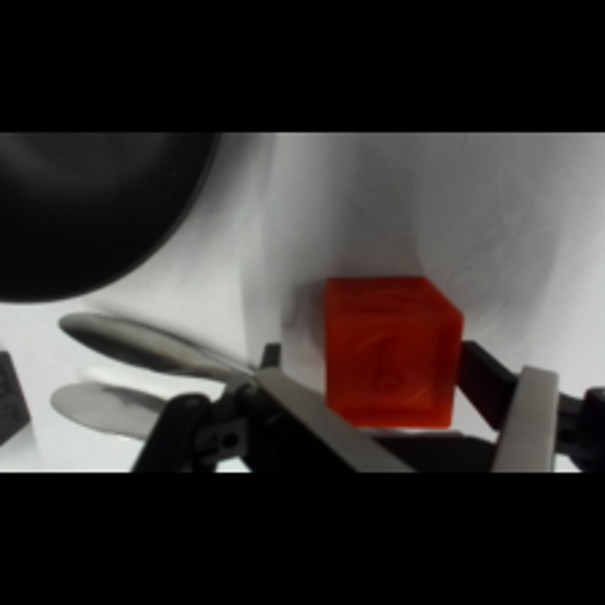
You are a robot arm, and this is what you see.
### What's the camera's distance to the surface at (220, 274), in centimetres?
17.5 centimetres

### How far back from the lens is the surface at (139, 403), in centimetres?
19.9 centimetres

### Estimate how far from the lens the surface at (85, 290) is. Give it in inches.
4.5 inches

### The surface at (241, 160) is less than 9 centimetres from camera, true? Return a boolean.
false

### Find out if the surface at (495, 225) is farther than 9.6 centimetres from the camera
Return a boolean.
true

